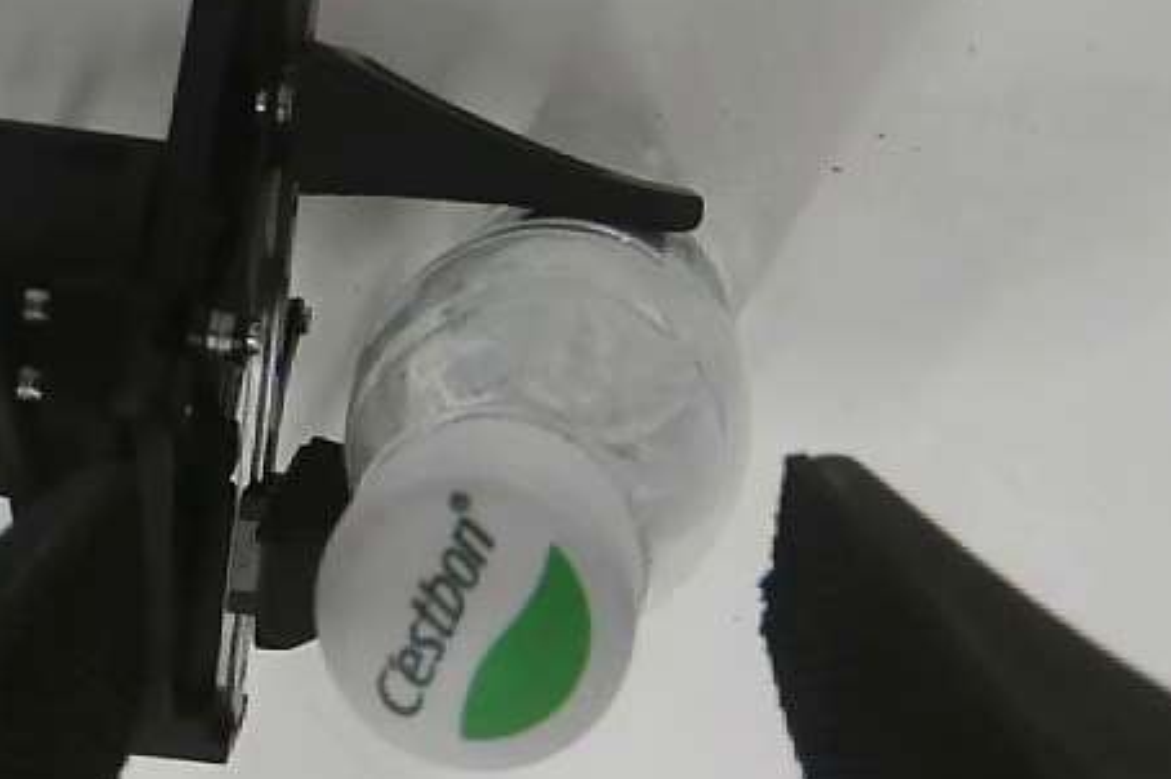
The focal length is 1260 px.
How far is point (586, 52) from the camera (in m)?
0.282
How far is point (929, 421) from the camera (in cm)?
28.2
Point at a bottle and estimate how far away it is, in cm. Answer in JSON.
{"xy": [545, 419], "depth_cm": 14.0}
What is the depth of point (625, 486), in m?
0.139
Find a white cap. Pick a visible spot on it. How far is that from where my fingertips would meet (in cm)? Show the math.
Where the fingertips would meet: at (460, 557), depth: about 12.1 cm
White cap: at (481, 579), depth: about 11.8 cm
Ahead = object depth - fingertip depth = 11.8 - 12.1 = -0.3 cm
Right of the fingertips: about 0.2 cm
Down from the fingertips: about 0.1 cm
Distance = sqrt(ahead^2 + right^2 + down^2) = sqrt((-0.3)^2 + 0.2^2 + 0.1^2) = 0.4 cm
